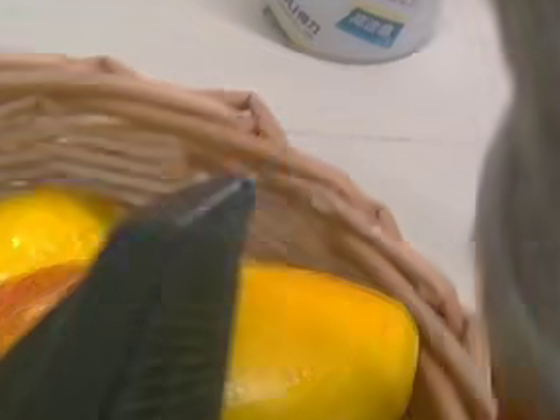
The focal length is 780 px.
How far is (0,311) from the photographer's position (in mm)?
147

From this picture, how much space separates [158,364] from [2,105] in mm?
146

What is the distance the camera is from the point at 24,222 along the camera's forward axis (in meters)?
0.184

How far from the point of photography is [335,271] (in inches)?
6.98

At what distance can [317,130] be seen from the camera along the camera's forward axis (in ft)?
1.104

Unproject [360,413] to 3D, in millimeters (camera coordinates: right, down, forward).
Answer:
(14, 35, 139)

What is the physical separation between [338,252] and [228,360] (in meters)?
0.079

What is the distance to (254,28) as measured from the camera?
1.236ft

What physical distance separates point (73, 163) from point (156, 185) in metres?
0.022

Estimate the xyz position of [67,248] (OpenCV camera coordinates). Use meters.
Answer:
(-0.047, 0.008, 0.184)

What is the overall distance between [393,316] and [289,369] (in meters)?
0.025

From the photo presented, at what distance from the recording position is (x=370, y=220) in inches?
6.86

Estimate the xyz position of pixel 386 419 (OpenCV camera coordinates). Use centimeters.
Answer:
(1.9, 3.8, 14.3)

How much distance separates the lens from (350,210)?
17.4 centimetres

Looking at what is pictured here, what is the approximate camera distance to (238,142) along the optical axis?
185mm

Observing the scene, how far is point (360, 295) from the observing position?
0.491 ft
